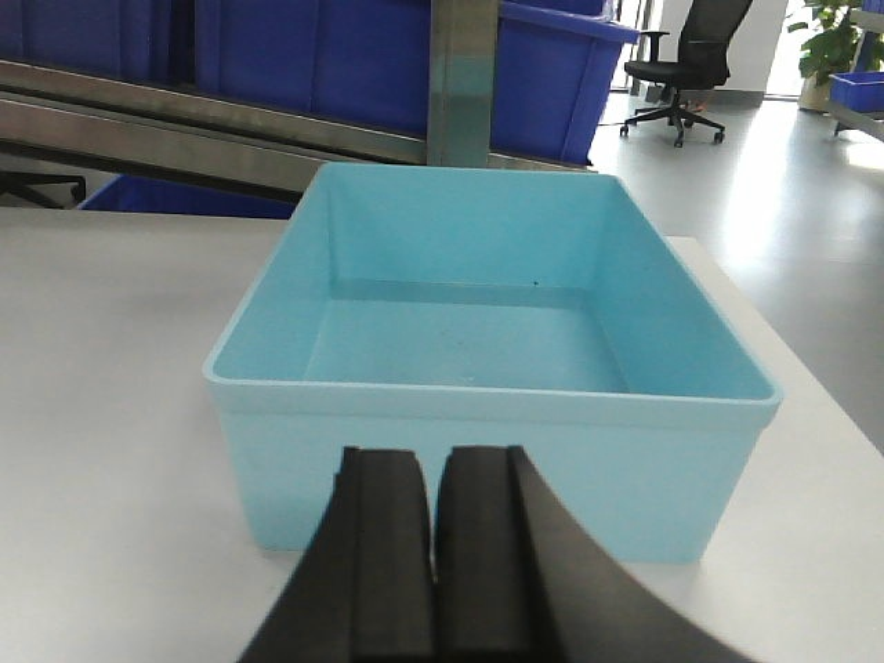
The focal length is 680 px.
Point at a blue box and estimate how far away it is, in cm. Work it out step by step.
Position in the image: (620, 468)
Edge pixels: (212, 354), (770, 371)
Apparent size = sqrt((770 - 212)^2 + (371 - 354)^2) = 558 px
Real size: about 24.1 cm
Distance from the camera = focal length * real size / apparent size = 680 * 24.1 / 558 = 29.4 cm
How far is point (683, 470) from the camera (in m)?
0.304
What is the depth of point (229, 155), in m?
0.702
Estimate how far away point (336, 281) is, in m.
0.572
